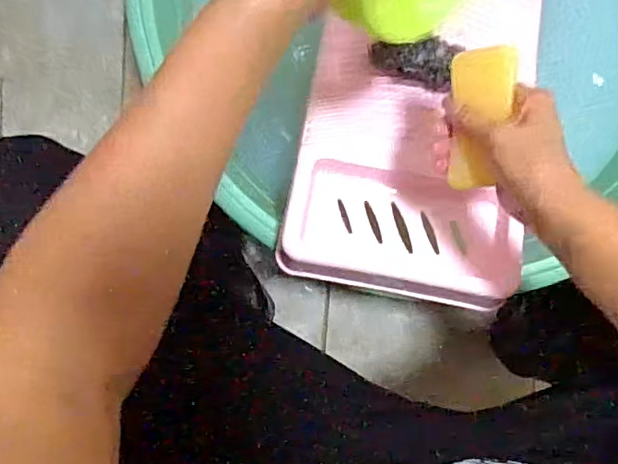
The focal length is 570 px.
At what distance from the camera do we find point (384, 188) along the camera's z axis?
59.5cm

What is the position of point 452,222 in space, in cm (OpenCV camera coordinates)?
(14.7, -0.7, 58.6)

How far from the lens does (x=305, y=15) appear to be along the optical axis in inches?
11.76

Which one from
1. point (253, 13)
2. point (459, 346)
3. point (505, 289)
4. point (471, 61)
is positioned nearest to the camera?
point (253, 13)

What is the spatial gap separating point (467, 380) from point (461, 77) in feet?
1.535

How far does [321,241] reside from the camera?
56.5cm

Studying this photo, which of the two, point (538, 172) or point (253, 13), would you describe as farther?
point (538, 172)

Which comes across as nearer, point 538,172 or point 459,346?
point 538,172

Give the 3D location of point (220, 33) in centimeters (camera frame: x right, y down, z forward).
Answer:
(-4.1, -9.1, 27.2)

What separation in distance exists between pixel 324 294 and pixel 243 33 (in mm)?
561

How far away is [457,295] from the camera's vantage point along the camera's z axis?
56.3 cm

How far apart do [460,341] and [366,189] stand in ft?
1.046

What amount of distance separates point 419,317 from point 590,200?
440 mm

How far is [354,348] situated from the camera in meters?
0.805

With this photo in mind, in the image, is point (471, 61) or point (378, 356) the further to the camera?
point (378, 356)

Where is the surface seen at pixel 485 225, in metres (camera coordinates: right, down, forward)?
(0.179, -0.005, 0.580)

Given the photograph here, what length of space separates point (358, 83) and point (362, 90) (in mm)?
12

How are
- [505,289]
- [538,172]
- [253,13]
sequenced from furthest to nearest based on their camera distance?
[505,289]
[538,172]
[253,13]

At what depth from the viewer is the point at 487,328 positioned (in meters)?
0.780

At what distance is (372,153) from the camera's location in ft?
1.958

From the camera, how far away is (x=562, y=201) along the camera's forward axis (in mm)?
394

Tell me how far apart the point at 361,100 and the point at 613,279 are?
1.058ft

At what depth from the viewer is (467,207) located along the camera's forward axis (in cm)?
58.9
